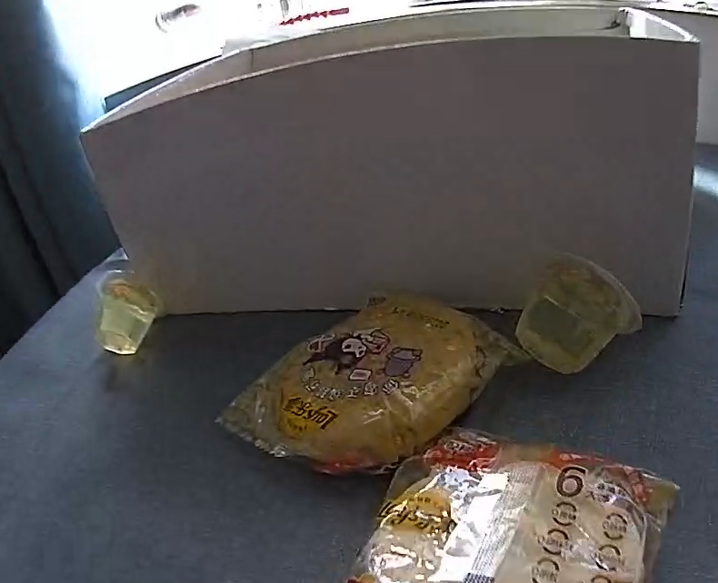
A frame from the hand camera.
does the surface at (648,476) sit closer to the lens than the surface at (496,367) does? Yes
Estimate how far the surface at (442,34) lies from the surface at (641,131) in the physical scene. 23.4 cm
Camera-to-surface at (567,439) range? 17.0 cm
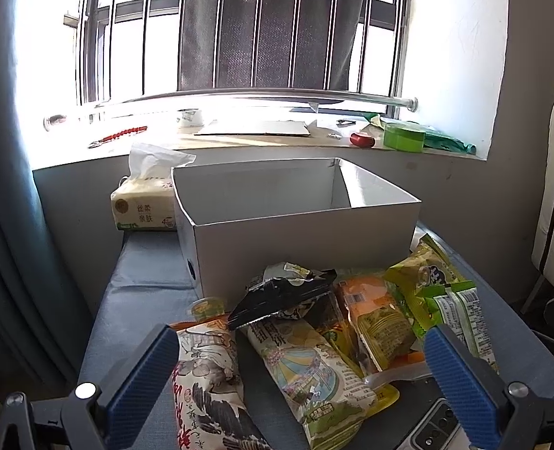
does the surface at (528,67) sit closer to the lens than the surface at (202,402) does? No
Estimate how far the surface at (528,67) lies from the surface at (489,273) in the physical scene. 74.8 cm
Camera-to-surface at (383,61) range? 100.4 cm
